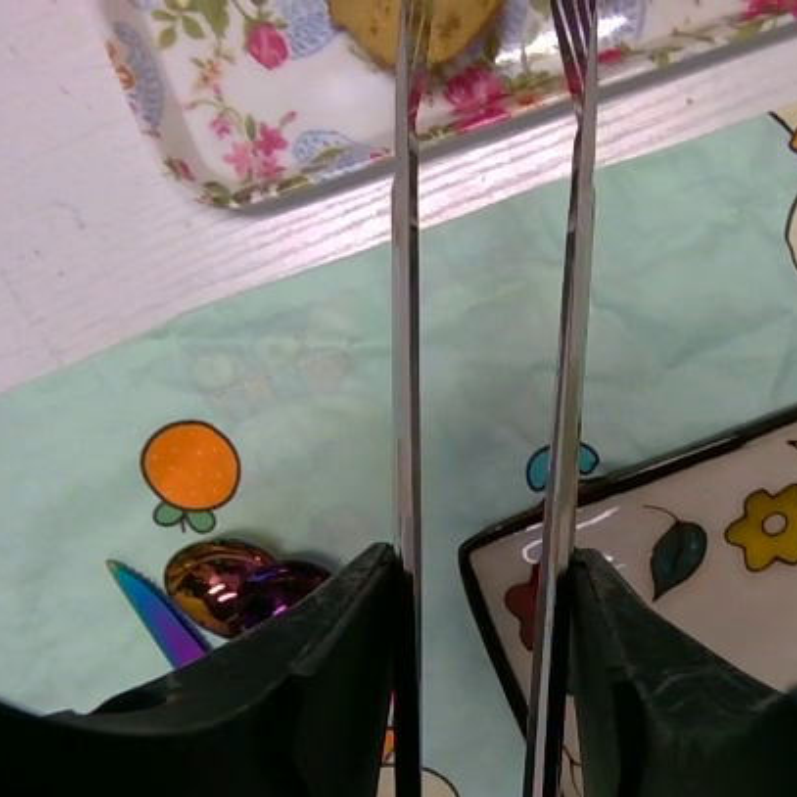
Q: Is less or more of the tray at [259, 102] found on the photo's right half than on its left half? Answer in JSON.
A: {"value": "less"}
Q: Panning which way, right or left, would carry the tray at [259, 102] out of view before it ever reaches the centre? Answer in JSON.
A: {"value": "right"}
